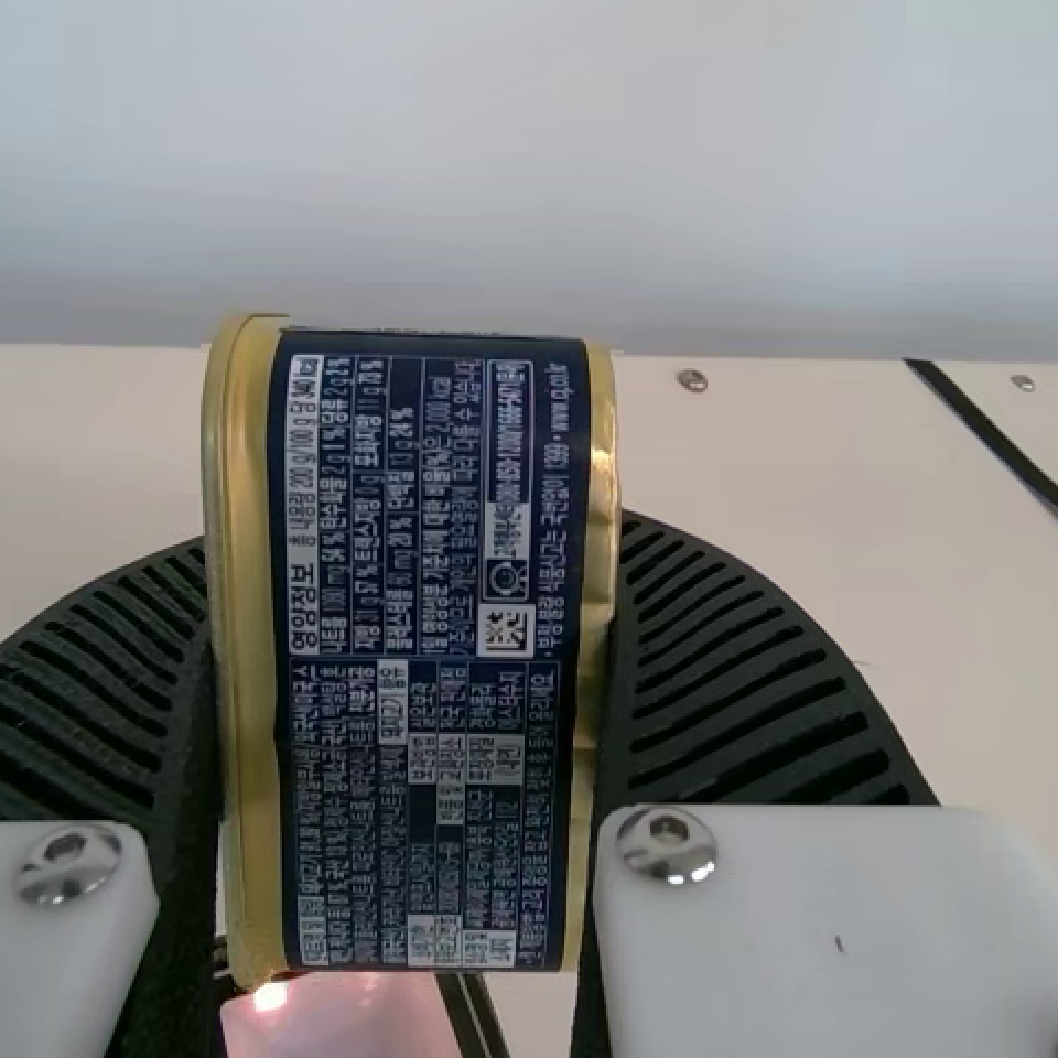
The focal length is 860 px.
<question>I need the width of the can @ (411, 490). (Unit: cm)</question>
<answer>4.6</answer>
<question>Q: distance between the can @ (411, 490) and the black strip @ (931, 373)? (Unit: cm)</question>
<answer>45.5</answer>
<question>What's the real length of the can @ (411, 490), longest dimension? (Unit: cm)</question>
<answer>8.1</answer>
